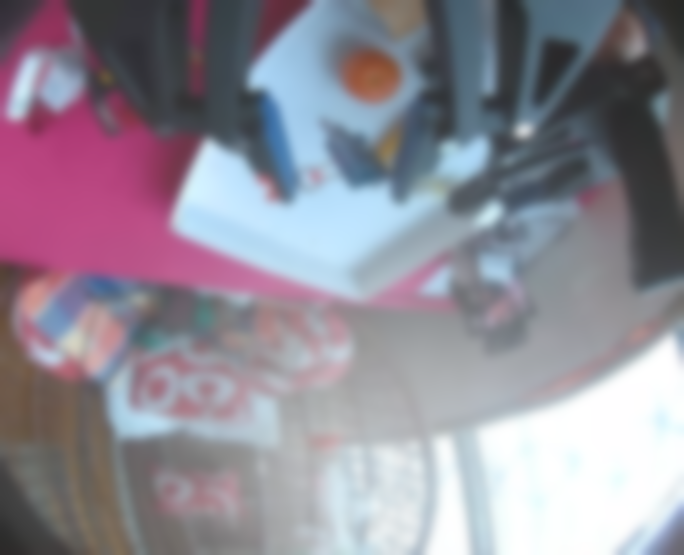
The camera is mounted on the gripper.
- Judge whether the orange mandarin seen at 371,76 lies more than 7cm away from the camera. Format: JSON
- {"value": true}
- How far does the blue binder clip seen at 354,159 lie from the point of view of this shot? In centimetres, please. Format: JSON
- {"value_cm": 10.6}
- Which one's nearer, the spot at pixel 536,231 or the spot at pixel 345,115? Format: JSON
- {"value": "spot at pixel 345,115"}
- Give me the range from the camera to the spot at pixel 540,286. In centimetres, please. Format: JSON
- {"value_cm": 39.8}
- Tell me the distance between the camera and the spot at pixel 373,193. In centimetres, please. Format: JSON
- {"value_cm": 25.3}
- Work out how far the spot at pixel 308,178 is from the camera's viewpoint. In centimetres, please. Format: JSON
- {"value_cm": 22.7}
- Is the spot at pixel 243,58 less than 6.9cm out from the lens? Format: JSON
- {"value": true}
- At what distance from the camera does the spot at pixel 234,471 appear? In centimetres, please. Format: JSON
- {"value_cm": 60.7}
